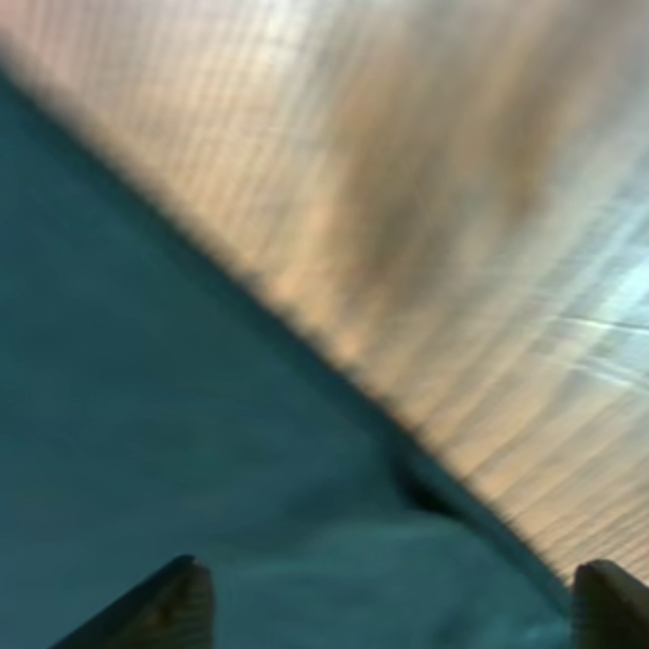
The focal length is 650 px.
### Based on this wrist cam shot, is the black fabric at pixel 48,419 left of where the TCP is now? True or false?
True.

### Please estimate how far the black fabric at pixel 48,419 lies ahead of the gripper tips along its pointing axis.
8.0 centimetres.

